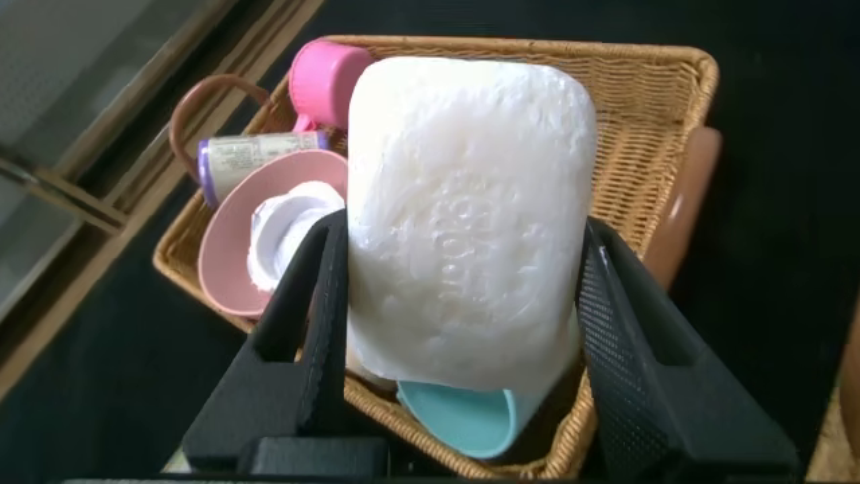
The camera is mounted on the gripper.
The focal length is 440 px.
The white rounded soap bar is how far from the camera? 4.5 inches
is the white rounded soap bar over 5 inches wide nope
